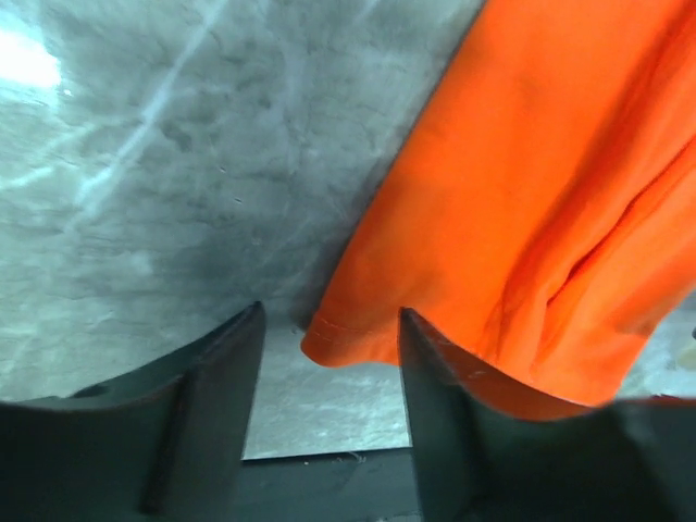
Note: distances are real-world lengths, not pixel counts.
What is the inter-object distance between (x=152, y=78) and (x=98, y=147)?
22 mm

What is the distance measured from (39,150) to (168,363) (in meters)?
0.060

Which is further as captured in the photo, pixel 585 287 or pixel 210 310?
pixel 585 287

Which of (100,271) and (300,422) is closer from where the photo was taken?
(100,271)

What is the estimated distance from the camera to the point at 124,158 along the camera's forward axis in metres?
0.108

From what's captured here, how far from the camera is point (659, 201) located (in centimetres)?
16.9

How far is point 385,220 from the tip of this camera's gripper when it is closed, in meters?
0.038

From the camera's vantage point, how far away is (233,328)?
11.7 centimetres

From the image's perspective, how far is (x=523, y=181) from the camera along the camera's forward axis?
148 millimetres

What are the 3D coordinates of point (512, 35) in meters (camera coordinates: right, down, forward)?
(0.048, -0.065, 0.121)

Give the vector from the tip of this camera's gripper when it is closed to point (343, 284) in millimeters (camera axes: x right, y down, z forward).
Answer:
(5, -11, -1)

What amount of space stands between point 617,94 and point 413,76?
75mm

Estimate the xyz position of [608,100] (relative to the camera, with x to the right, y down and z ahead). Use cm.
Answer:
(8.8, -5.5, 14.2)

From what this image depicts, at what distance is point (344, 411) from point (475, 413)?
15.2cm

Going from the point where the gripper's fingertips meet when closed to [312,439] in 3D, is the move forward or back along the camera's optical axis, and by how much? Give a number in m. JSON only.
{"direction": "forward", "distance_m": 0.059}

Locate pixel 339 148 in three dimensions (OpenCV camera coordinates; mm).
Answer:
(-2, -34, 126)

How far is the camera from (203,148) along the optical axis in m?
0.113

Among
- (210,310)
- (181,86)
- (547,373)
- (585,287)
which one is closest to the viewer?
(181,86)

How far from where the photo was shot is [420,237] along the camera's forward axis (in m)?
0.147

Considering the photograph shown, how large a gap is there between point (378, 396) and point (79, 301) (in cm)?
13.4

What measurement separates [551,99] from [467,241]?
0.054 meters

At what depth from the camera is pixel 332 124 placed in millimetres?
121

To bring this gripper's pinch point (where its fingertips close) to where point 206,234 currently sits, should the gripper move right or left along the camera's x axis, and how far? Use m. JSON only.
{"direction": "left", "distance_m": 0.036}

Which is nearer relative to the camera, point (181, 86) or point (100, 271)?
point (181, 86)

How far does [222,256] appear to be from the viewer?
0.437 feet

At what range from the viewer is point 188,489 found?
81 millimetres

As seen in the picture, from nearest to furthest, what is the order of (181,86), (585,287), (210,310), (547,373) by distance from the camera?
1. (181,86)
2. (210,310)
3. (585,287)
4. (547,373)
